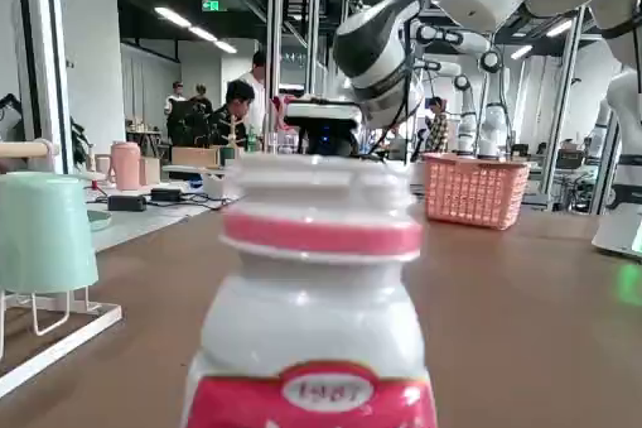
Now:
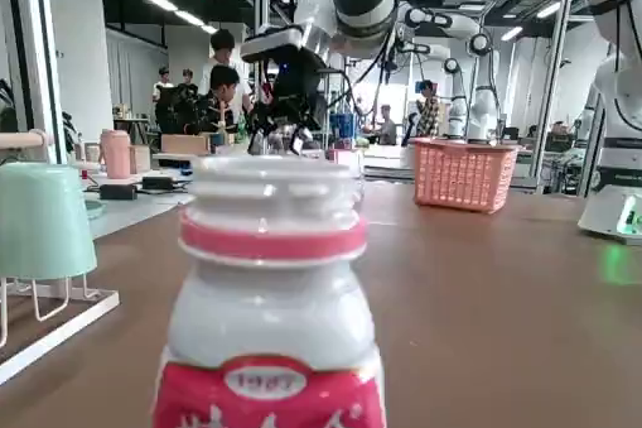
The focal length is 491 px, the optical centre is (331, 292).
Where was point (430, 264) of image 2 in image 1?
[442, 281]
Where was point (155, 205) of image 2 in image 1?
[163, 217]
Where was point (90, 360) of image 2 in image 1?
[88, 377]
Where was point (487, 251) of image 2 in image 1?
[500, 269]
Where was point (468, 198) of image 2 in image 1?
[479, 214]
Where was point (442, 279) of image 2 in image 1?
[454, 297]
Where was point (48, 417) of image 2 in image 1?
out of view
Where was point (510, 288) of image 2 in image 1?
[524, 307]
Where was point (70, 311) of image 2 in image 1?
[70, 325]
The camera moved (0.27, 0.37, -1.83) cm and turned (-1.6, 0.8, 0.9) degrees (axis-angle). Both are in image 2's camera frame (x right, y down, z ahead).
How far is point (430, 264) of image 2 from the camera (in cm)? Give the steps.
Same point in image 1: (442, 281)
Lens distortion: small
Without the rotation = (442, 281) rotated by (1.6, -0.8, -0.9) degrees = (435, 266)
Disparity in x = 435 - 430 = 5 px, too small to triangulate
Depth ≈ 77.7 cm
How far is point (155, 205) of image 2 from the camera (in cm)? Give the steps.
Same point in image 1: (163, 217)
Lens distortion: small
Without the rotation = (163, 217) rotated by (1.6, -0.8, -0.9) degrees = (153, 205)
Disparity in x = 153 - 155 = -2 px, too small to triangulate
Depth ≈ 115.5 cm
